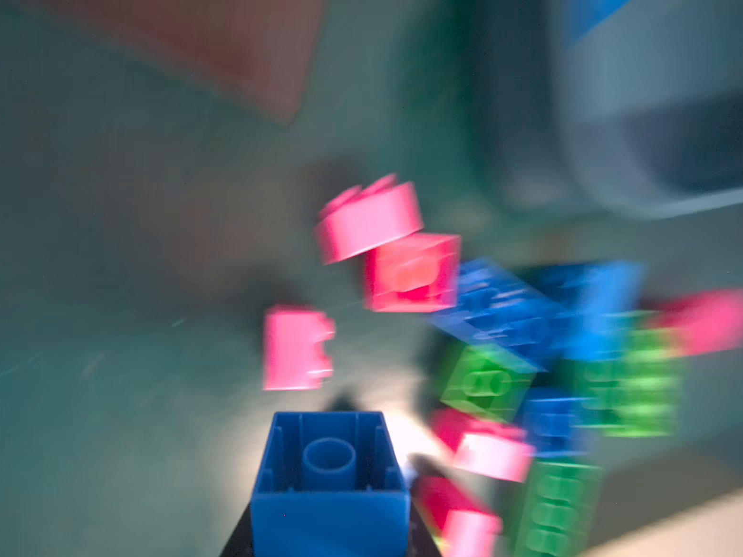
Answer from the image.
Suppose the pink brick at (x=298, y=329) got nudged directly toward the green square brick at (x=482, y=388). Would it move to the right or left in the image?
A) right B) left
A
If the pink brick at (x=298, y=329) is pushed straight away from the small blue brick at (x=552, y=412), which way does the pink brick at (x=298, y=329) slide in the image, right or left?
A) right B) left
B
